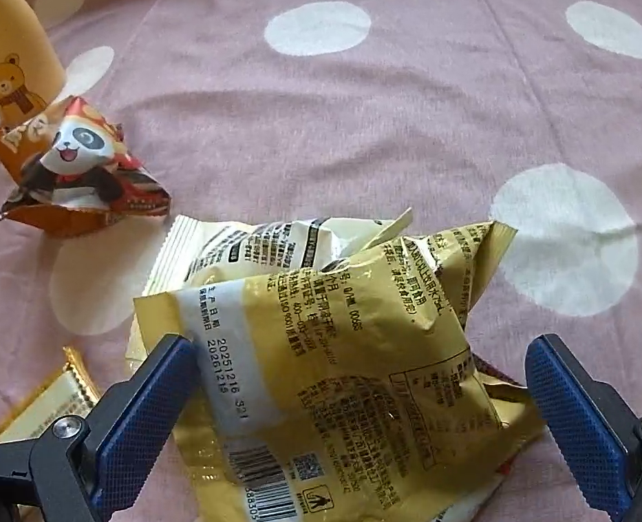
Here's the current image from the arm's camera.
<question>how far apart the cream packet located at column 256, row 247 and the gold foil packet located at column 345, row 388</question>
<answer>roughly 5.1 cm</answer>
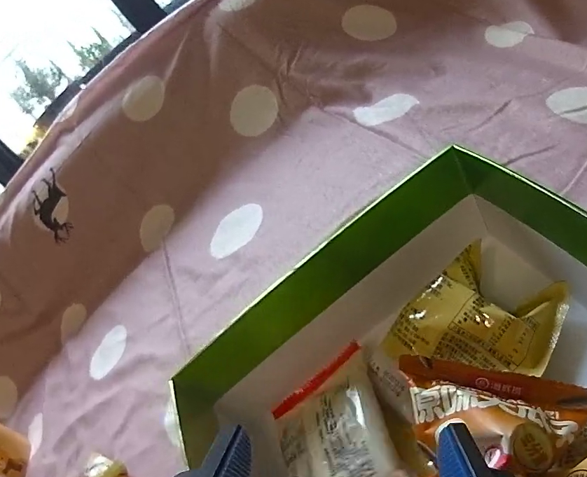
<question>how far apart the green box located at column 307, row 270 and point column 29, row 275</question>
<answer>roughly 54.7 cm</answer>
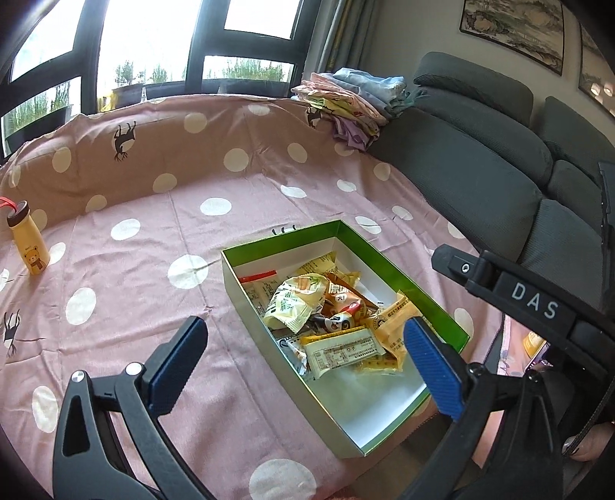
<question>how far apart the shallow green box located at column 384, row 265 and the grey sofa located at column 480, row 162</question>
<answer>roughly 63.6 cm</answer>
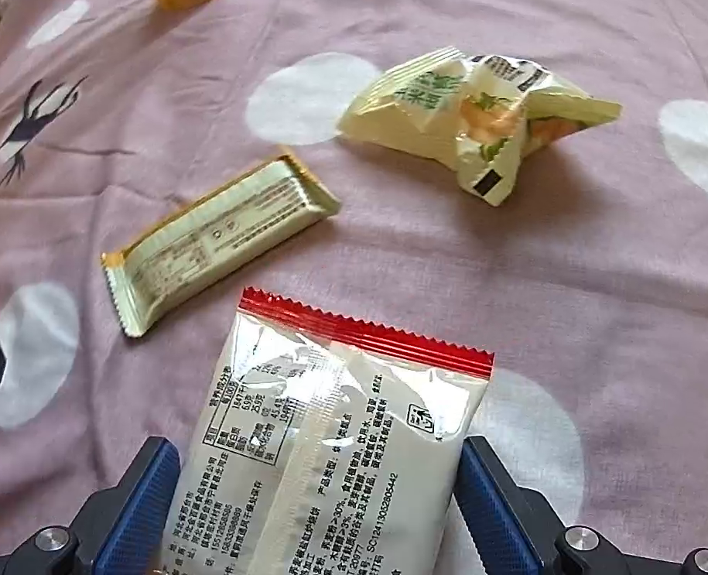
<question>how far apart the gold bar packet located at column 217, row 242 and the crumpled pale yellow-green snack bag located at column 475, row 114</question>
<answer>roughly 11.0 cm</answer>
